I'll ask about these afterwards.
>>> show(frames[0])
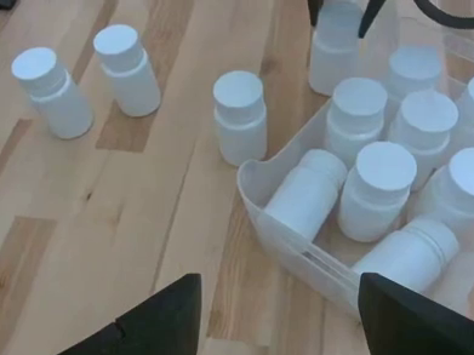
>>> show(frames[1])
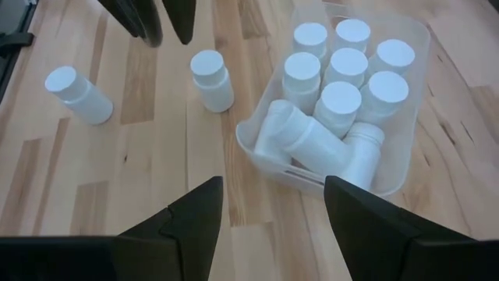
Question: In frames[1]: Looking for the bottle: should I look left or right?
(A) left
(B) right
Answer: A

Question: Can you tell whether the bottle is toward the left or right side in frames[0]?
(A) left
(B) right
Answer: A

